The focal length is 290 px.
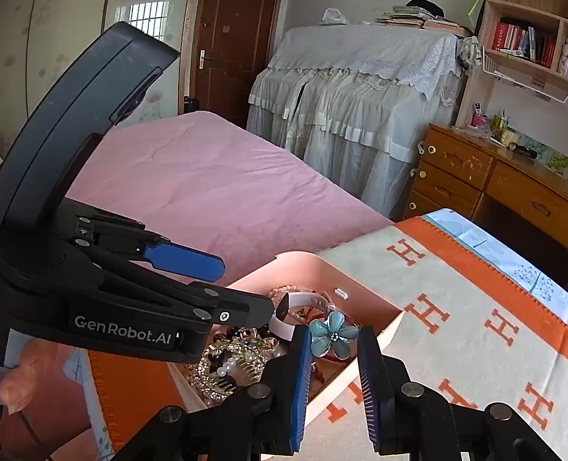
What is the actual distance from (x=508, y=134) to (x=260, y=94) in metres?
1.765

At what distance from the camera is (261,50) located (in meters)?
2.857

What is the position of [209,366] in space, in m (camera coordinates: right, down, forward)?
(-0.064, 0.107, 0.212)

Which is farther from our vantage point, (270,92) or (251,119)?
(251,119)

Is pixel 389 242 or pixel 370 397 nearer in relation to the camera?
pixel 370 397

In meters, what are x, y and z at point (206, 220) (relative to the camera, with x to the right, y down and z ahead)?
(-0.187, -0.027, 0.684)

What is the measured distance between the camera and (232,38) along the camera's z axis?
8.703 ft

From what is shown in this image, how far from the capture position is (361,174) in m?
1.420

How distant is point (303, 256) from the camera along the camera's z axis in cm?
29.9

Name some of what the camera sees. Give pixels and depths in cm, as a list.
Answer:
- small blue enamel flower brooch (334,333): 11.9 cm

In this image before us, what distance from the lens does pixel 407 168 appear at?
1.318 m

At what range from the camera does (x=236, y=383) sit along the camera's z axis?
8.29 inches

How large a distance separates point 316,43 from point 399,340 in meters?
2.071

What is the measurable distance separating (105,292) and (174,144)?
1263mm

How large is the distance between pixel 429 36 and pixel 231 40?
2.306 meters

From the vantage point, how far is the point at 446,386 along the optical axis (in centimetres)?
21.1

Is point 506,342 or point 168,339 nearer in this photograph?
point 168,339

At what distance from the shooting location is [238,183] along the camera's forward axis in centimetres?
85.6
